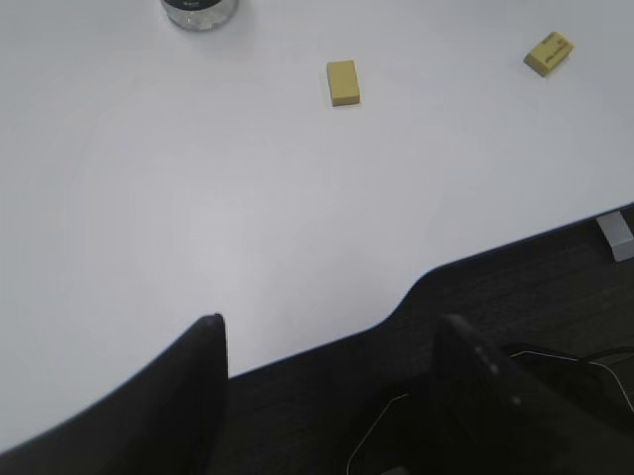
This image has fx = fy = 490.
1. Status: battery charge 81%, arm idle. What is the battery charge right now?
The battery charge is 81%.
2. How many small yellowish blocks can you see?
There are two small yellowish blocks.
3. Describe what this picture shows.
A white tabletop with a few small objects on it is seen from above, with dark, blurry gripper fingers at the bottom and thin cables over a dark area below the table's edge.
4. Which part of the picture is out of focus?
The dark shapes at the bottom.
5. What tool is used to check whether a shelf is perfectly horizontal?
A spirit level.
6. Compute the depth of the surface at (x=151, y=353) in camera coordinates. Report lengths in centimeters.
31.1
